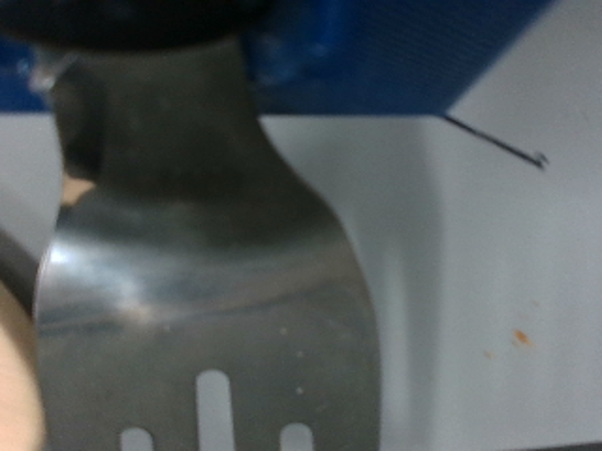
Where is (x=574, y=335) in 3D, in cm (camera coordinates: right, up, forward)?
(6.5, -2.8, 14.3)

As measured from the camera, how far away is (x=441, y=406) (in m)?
0.154

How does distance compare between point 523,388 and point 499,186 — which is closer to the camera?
point 499,186

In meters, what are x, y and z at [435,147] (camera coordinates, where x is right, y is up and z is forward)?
(0.027, 0.016, 0.122)

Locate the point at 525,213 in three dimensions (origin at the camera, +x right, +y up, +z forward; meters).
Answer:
(0.048, 0.002, 0.129)

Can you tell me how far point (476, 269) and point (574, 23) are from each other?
2.21 inches

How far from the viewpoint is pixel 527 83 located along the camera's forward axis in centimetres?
11.6

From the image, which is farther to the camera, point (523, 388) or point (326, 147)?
point (523, 388)

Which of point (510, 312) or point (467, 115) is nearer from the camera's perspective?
point (467, 115)

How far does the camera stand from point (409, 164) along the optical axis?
12.4 cm

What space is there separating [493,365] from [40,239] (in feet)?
0.379

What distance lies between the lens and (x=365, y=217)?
13.0 centimetres

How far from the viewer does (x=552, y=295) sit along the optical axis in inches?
5.43

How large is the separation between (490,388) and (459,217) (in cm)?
5.1

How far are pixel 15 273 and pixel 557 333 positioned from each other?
133mm

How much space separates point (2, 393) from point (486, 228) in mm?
116

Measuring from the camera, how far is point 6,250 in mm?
138

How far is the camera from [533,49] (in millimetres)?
113

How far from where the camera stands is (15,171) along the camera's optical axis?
5.06 inches

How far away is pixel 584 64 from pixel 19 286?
136mm

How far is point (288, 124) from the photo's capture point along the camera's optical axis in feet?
0.399
